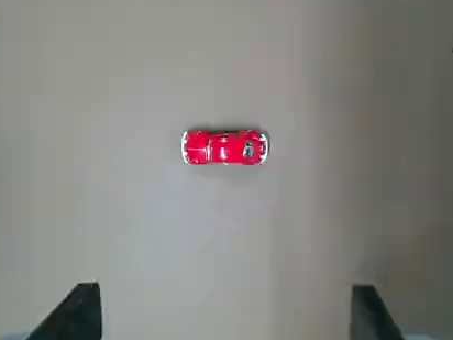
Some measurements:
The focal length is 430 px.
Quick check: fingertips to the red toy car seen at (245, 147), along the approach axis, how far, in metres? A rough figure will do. About 0.42 m along the axis.
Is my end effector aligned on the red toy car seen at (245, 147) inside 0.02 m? Yes
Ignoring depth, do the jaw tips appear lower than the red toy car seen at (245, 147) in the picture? Yes.
